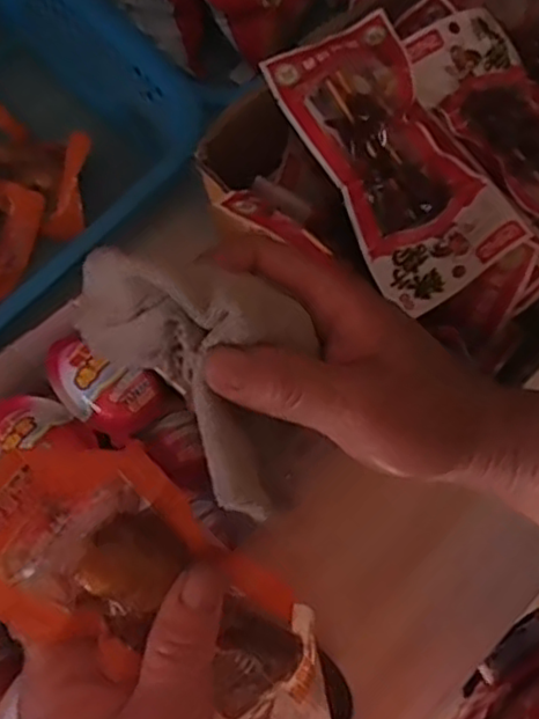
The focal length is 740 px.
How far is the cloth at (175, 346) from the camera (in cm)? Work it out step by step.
Endpoints: (88, 255), (289, 500)
Physical size: about 11.2 cm
Apparent size = sqrt((289 - 88)^2 + (500 - 255)^2) = 317 px
Distance from the camera = focal length * physical size / apparent size = 740 * 11.2 / 317 = 26.1 cm
